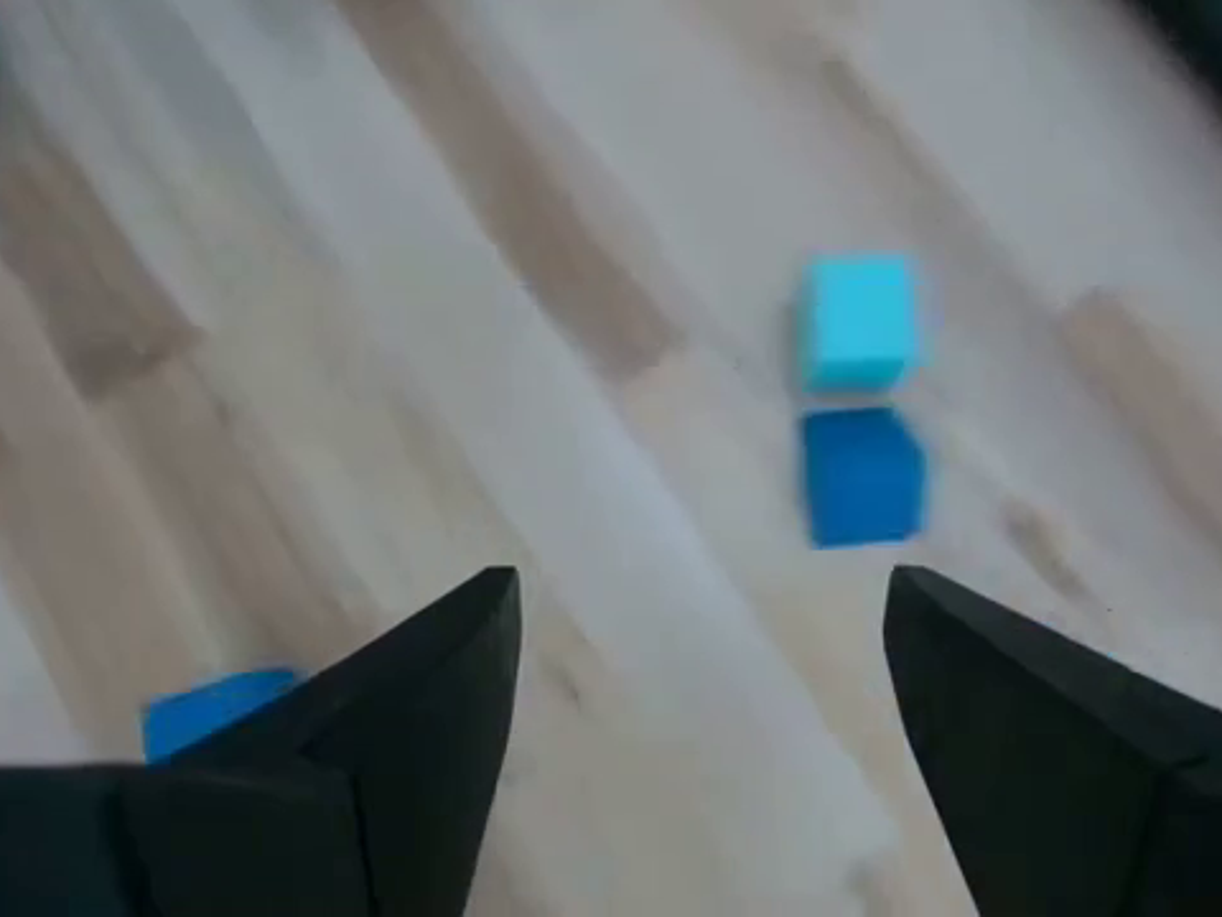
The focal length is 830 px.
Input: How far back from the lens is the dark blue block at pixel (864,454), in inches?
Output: 9.6
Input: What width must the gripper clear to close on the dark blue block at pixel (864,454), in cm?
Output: 3.5
